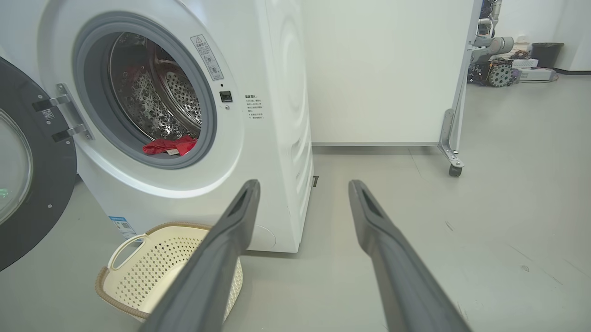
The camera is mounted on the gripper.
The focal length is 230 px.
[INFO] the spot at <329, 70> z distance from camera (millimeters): 910
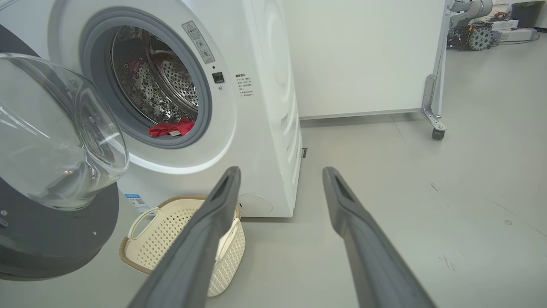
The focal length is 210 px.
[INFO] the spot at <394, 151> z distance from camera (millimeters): 876
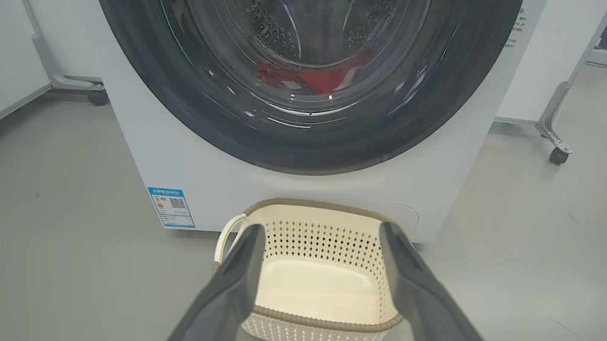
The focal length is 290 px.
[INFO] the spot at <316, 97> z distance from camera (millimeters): 449
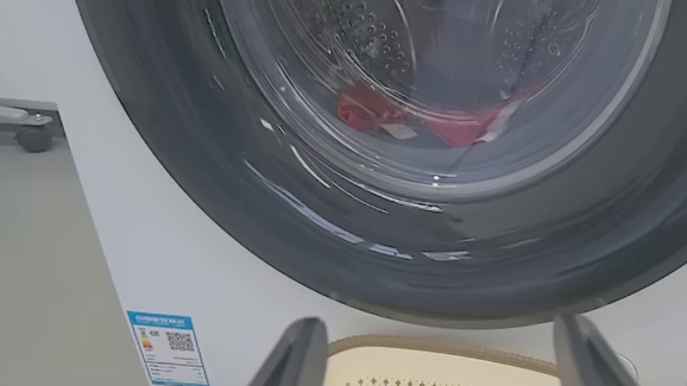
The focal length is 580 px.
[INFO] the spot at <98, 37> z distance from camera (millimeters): 449
